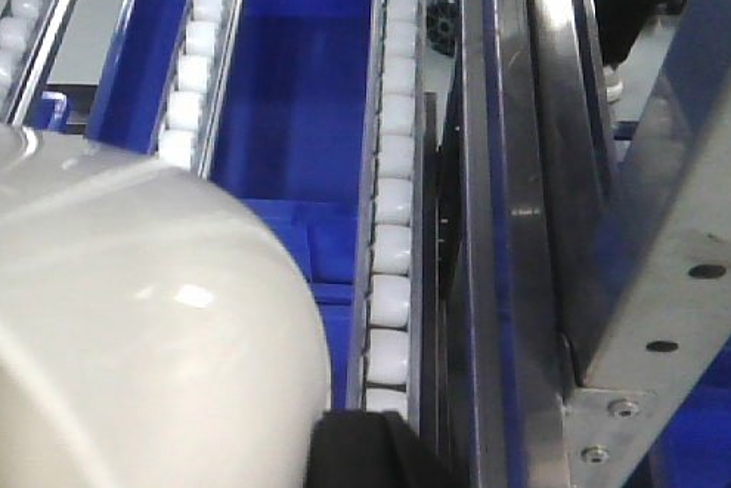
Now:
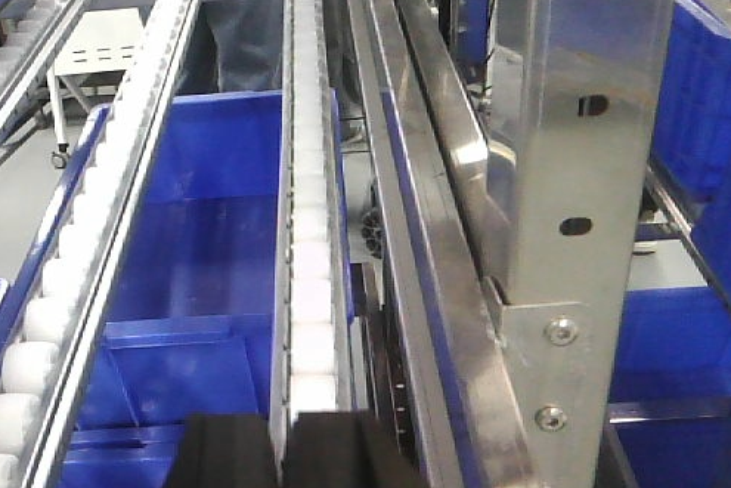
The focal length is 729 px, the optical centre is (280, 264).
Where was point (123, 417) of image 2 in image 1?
hidden
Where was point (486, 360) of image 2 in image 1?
[549, 431]
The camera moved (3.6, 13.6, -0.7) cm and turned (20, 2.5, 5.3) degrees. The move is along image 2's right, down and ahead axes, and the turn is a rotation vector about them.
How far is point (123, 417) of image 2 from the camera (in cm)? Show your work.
Match in image 1: hidden, so can't triangulate
Depth ≈ 79.1 cm
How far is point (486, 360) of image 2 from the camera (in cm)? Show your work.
Match in image 1: (549, 431)
Lens distortion: small
Corrected for the turn = (549, 431) rotated by (-20, -2.5, -5.3) degrees = (580, 699)
Disparity in y = 699 − 360 = 339 px
Pixels from centre = 699 − 264 = 435 px
Depth = (focal length × move down − pixels from centre × move ahead) ÷ disparity = (729 × 13.6 − 435 × (-0.7)) ÷ 339 = (9914.4 − (-304.5)) ÷ 339 = 10218.9 ÷ 339 = 30.1 cm
